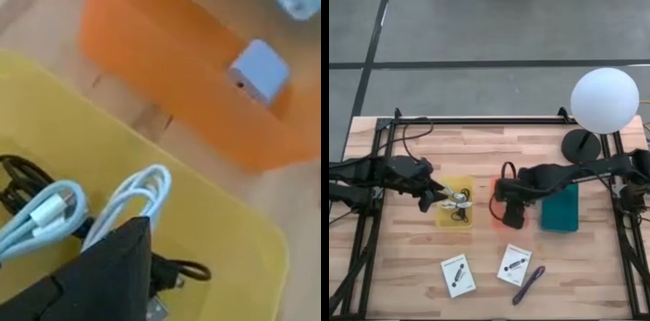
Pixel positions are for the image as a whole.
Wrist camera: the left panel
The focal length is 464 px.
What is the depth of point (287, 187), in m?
0.357
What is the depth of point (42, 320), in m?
0.061
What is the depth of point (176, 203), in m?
0.265
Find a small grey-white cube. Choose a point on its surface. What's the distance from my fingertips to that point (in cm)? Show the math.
Where the fingertips would meet: pixel (242, 238), depth ≈ 11.0 cm
Small grey-white cube: pixel (260, 70), depth ≈ 35.5 cm
Forward = object depth - fingertip depth = 35.5 - 11.0 = 24.5 cm
Right of the fingertips ≈ 3.7 cm
Down from the fingertips ≈ -8.6 cm
Total distance = √(forward² + right² + down²) = √(24.5² + 3.7² + (-8.6)²) = 26.2 cm
